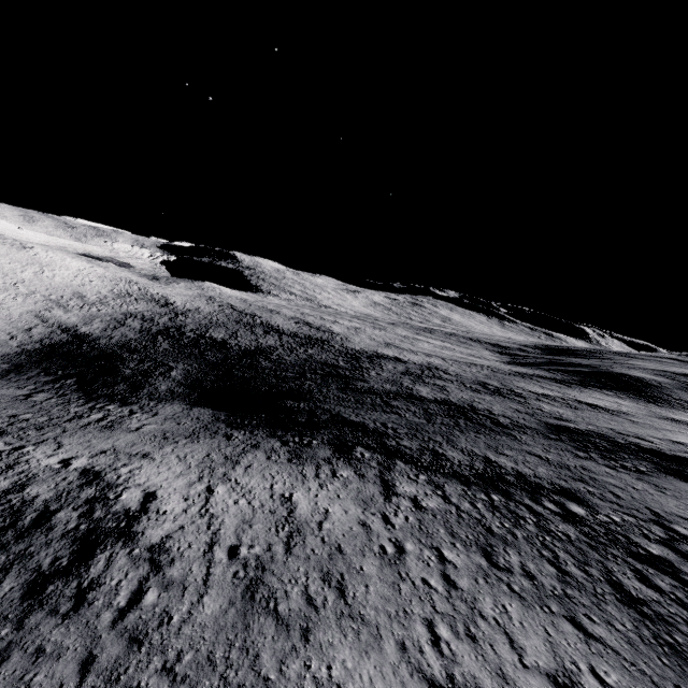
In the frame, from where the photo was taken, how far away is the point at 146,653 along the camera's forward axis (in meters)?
8.71

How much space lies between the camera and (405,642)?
32.2 feet

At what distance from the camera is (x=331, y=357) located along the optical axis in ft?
213

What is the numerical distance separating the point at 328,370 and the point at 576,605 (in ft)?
145

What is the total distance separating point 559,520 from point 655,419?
37.2m

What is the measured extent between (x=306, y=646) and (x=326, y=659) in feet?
2.07

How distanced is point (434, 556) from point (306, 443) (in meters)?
14.2

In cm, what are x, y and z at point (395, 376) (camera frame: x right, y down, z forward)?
(790, 507, 5322)

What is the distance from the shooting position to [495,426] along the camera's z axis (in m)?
33.4

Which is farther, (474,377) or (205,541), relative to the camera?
(474,377)

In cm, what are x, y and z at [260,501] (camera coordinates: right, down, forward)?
(-415, 784, 1712)

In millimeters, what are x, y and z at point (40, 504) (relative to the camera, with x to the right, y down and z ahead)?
(-13539, 7165, 15336)

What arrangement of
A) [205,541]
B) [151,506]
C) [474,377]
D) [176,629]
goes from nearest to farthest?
1. [176,629]
2. [205,541]
3. [151,506]
4. [474,377]

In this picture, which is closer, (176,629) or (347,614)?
(176,629)

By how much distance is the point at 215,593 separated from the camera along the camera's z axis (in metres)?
10.9

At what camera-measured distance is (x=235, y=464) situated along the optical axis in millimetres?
21703

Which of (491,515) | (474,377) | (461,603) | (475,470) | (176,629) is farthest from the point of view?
(474,377)

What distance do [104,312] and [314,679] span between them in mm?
83252

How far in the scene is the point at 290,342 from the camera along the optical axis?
7538 cm

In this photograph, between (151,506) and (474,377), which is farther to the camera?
(474,377)

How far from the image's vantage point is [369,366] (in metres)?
60.2

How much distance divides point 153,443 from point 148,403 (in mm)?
14298

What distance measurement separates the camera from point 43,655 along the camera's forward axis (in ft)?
27.6
